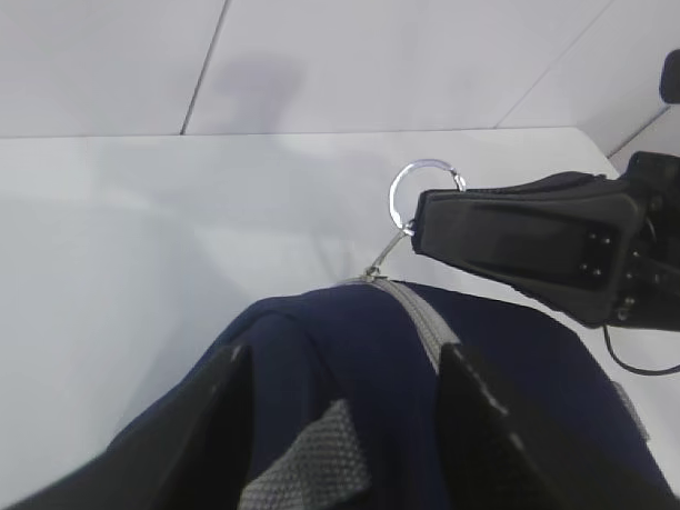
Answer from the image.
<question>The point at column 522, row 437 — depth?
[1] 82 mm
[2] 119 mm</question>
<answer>1</answer>
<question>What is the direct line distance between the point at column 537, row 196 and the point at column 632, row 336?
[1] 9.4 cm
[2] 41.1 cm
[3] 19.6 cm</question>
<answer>2</answer>
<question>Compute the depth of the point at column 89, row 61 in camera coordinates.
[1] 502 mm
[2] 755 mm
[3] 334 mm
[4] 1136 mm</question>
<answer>3</answer>
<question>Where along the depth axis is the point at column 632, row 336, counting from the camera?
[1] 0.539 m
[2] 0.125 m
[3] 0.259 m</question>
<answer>1</answer>
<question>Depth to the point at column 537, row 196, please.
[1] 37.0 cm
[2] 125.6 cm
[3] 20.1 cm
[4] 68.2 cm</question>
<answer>3</answer>
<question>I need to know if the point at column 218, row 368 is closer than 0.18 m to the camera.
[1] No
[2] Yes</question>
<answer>2</answer>
